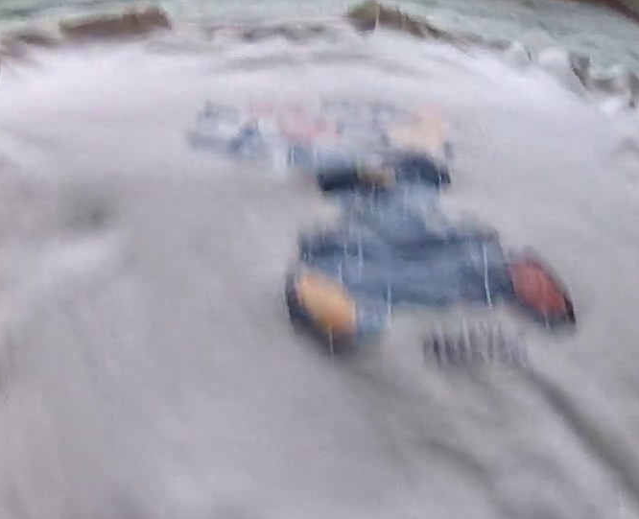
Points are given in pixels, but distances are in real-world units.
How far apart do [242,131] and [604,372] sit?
7.16 inches

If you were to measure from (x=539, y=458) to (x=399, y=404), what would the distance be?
42 millimetres

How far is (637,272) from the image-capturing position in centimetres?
27.2

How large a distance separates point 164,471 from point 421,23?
38.9cm

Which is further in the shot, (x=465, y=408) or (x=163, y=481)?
(x=465, y=408)

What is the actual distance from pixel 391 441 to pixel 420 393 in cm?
2.0

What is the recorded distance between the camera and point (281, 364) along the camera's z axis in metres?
0.203

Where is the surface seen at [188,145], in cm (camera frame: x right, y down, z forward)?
(-5.5, -4.9, 29.6)

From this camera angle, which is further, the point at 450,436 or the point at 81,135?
the point at 81,135

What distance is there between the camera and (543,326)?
0.761ft

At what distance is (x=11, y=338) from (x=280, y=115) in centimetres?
17.4

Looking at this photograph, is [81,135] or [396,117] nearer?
[81,135]

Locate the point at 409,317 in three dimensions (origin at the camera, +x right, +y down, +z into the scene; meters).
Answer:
(0.028, 0.018, 0.226)

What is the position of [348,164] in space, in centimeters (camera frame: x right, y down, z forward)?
(1.2, -4.0, 29.7)

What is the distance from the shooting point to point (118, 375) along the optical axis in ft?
0.630

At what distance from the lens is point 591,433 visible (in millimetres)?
196

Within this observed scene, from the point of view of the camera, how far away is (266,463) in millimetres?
174

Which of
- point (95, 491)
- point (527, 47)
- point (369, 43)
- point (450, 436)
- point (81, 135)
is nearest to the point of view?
point (95, 491)

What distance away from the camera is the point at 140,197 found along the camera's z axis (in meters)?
0.262

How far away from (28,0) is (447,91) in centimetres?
32.2

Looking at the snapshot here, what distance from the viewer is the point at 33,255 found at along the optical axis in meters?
0.229

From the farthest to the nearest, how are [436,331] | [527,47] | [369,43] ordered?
[527,47] > [369,43] > [436,331]

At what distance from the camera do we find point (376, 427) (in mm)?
188
